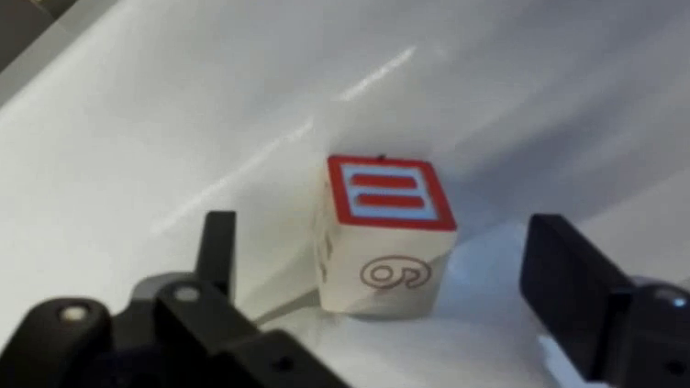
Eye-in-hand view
(1) Calculate the distance from the surface at (570, 127) to the surface at (71, 345).
[A] 9.2 cm
[B] 13.9 cm
Solution: B
(2) What's the camera depth reading for the surface at (391, 304)?
[A] 17.6 cm
[B] 11.1 cm
Solution: A
(3) Tell me which of the surface at (244, 153) and the surface at (606, 238) sits nearer to the lens.
[A] the surface at (606, 238)
[B] the surface at (244, 153)
Solution: B
(4) What depth does the camera see the surface at (570, 127) at?
[A] 4.1 cm
[B] 18.7 cm
[C] 8.7 cm
[D] 40.1 cm
Solution: B
